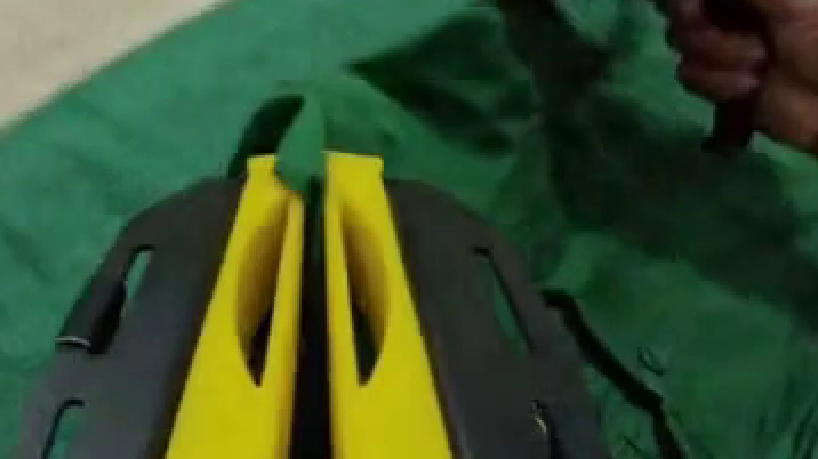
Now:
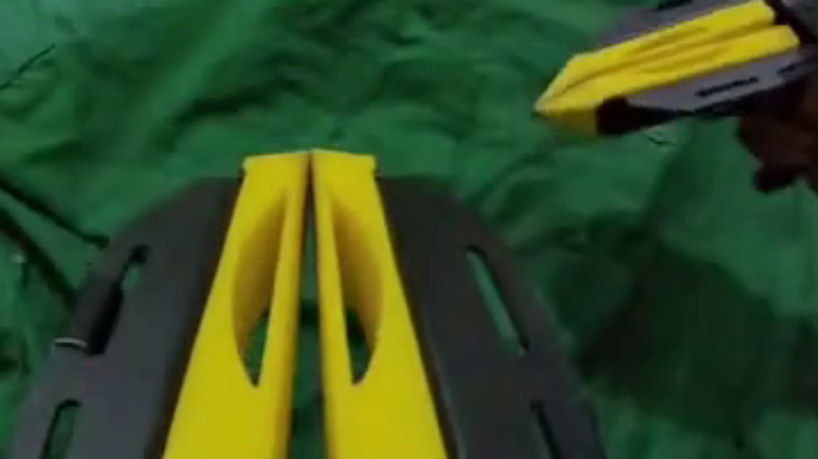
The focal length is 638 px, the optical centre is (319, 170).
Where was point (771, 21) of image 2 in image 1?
moved
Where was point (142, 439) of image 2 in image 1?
on the gripper
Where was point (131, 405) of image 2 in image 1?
on the gripper
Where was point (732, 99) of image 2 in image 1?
moved
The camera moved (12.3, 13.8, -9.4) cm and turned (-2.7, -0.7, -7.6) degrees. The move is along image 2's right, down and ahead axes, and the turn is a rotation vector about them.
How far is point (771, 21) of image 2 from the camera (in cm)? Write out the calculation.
Match in image 1: it moved, so can't triangulate
Estimated depth ≈ 19.7 cm
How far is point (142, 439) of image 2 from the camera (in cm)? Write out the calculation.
Match in image 1: it moves with the camera, so can't triangulate
Estimated depth ≈ 7.1 cm
